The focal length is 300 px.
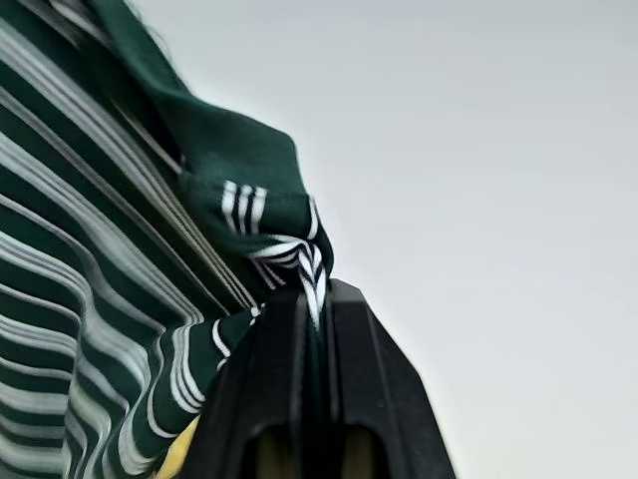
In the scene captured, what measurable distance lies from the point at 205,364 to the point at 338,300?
5.6 centimetres

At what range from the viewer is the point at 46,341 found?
136mm

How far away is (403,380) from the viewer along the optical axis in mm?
62

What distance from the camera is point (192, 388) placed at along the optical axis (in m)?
0.099

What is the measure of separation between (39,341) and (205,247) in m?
0.105

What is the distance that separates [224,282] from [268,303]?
3.8 centimetres

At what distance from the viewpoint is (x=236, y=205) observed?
78 mm

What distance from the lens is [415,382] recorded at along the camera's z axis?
0.062 meters

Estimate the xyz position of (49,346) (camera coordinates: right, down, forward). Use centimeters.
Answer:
(-12.3, 4.0, 13.7)

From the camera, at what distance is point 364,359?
63mm

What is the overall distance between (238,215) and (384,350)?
0.048 metres

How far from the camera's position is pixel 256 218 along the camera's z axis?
0.078m

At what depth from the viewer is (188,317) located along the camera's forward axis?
0.121 meters

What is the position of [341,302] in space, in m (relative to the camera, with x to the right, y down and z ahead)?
(0.005, 0.011, 0.074)

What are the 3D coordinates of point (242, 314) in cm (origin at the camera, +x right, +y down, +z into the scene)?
(-2.6, 1.9, 10.2)

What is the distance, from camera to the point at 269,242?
8.0 cm
